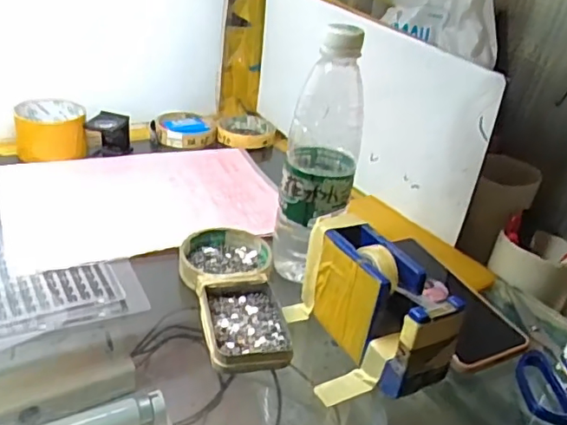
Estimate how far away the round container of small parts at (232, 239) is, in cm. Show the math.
Opposite edges: (178, 264), (269, 246)
True size ≈ 8.6 cm
Size in pixels = √((269 − 178)² + (264 − 246)²) = 93 px
Focal length ≈ 570 px
Distance = focal length × true size ÷ size in pixels = 570 × 8.6 ÷ 93 = 52.7 cm
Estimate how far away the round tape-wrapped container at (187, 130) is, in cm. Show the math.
Opposite edges: (151, 130), (216, 130)
True size ≈ 9.1 cm
Size in pixels = 216 − 151 = 65 px
Distance = focal length × true size ÷ size in pixels = 570 × 9.1 ÷ 65 = 79.8 cm
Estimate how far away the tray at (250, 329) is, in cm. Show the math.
Opposite edges: (245, 276), (245, 372)
True size ≈ 7.6 cm
Size in pixels = 372 − 276 = 96 px
Distance = focal length × true size ÷ size in pixels = 570 × 7.6 ÷ 96 = 45.1 cm
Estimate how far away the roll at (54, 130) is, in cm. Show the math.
Opposite edges: (15, 131), (86, 131)
True size ≈ 8.7 cm
Size in pixels = 86 − 15 = 71 px
Distance = focal length × true size ÷ size in pixels = 570 × 8.7 ÷ 71 = 69.8 cm
